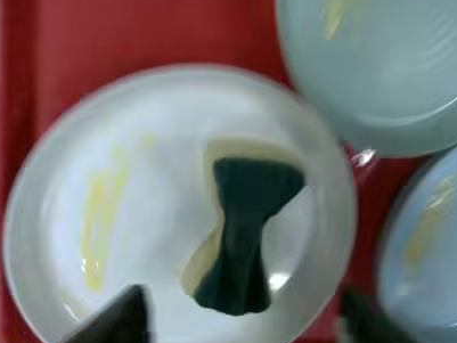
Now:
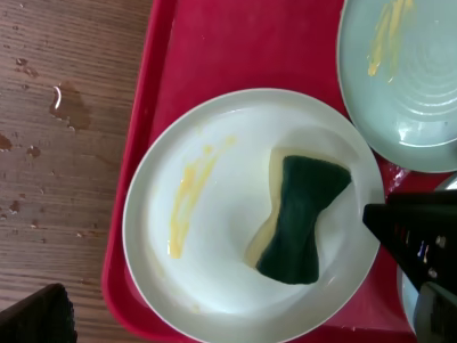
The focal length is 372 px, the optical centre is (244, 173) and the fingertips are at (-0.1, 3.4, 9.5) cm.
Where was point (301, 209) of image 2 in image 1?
[244, 225]
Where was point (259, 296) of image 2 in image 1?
[203, 325]
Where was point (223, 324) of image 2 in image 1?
out of view
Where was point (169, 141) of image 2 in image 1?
[62, 147]
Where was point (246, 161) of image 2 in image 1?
[172, 161]
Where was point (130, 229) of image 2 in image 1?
[24, 265]
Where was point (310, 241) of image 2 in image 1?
[257, 261]
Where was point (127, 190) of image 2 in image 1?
[5, 217]
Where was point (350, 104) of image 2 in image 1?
[301, 74]
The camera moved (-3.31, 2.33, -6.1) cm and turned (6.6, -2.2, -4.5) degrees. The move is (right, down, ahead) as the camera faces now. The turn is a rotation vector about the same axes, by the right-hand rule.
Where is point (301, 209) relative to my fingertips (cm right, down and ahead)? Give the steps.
In image 1: (244, 225)
Lens distortion: small
With the camera's turn undone = (244, 225) rotated by (-6.6, 2.2, 4.5) degrees = (253, 270)
Shift in y = 270 − 209 = 61 px
Pixels from centre = 270 − 173 = 97 px
Depth = (focal length × move down − pixels from centre × move ahead) / shift = (372 × 2.33 − 97 × (-6.1)) / 61 = (866.76 − (-591.7)) / 61 = 1458.46 / 61 = 23.9 cm
Right of the camera = (x − centre x) × depth / focal length = (301 − 244) × 23.9 / 372 = 3.7 cm
Down from the camera = (y − centre y) × depth / focal length = (209 − 173) × 23.9 / 372 = 2.3 cm
Offset = (right, down, depth) − fingertips = (3.7, 2.3, 23.9) − (-0.1, 3.4, 9.5) = (3.8, -1.1, 14.4) cm
Between the fingers? no
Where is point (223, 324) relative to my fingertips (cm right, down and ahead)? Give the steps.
In image 1: out of view, so can't triangulate
Depth ≈ 27.6 cm
Right of the camera = (x − centre x) × depth / focal length = (223 − 244) × 27.6 / 372 = -1.6 cm
Down from the camera = (y − centre y) × depth / focal length = (324 − 173) × 27.6 / 372 = 11.2 cm
Offset = (right, down, depth) − fingertips = (-1.6, 11.2, 27.6) − (-0.1, 3.4, 9.5) = (-1.5, 7.8, 18.1) cm
Between the fingers? no
